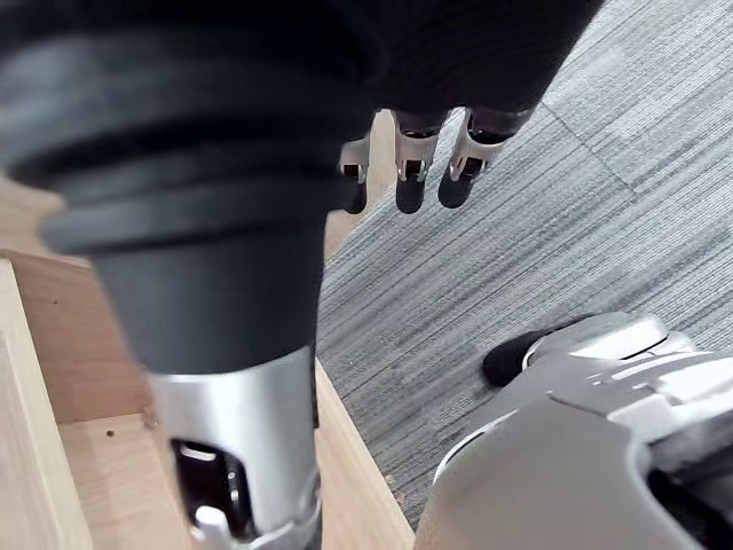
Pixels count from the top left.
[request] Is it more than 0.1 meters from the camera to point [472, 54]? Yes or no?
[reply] No.
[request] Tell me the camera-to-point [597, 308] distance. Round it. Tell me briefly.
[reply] Estimated at 0.52 meters.
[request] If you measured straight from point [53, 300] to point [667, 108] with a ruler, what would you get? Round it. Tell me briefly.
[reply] Straight line: 0.86 meters.
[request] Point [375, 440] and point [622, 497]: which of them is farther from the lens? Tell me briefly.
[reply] Point [375, 440].
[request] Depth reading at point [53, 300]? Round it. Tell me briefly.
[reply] About 0.33 meters from the camera.
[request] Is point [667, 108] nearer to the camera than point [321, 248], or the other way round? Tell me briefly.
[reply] The closer one is point [321, 248].
